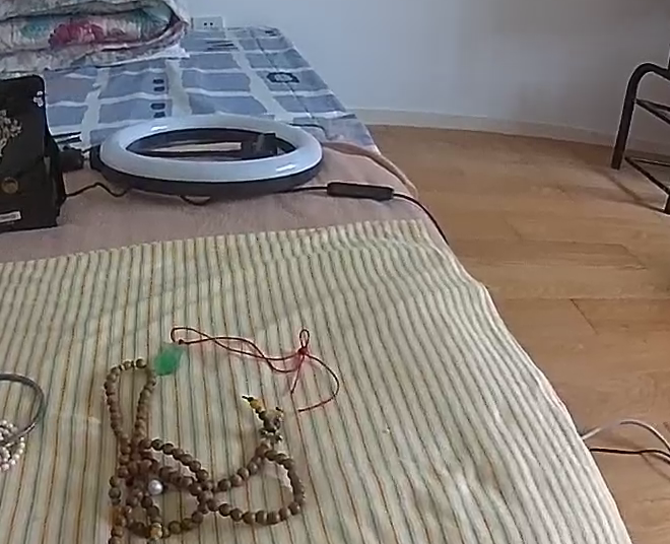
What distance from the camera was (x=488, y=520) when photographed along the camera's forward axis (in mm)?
323

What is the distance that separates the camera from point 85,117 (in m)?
0.93

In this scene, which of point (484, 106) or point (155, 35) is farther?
point (484, 106)

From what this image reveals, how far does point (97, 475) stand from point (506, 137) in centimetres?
195.4

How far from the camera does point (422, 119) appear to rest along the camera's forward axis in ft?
6.54

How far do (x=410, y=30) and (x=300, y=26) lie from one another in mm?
338

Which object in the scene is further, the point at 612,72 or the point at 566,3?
the point at 612,72

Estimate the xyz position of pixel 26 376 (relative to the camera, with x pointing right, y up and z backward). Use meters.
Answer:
(-0.205, -0.067, -0.378)

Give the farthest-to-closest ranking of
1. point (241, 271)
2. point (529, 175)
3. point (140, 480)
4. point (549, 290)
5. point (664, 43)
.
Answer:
point (664, 43), point (529, 175), point (549, 290), point (241, 271), point (140, 480)

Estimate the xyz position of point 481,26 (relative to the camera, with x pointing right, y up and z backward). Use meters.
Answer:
(0.489, 0.784, -1.859)

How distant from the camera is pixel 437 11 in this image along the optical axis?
181.1cm

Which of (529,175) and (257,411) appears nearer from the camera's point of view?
(257,411)

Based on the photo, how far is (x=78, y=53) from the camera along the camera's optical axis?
119.9 centimetres

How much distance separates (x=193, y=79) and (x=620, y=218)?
1151 millimetres

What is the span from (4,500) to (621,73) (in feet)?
7.51

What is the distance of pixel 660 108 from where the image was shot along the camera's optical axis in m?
1.78

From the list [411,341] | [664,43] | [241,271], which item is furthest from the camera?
[664,43]

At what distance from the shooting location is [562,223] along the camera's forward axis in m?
1.50

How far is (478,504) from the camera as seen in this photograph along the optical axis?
0.33 m

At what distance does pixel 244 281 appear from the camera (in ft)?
1.62

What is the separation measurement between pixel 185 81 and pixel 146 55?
0.24 metres

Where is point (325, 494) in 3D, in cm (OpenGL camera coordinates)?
(-0.3, -12.0, -32.6)

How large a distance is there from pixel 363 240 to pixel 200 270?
5.97 inches
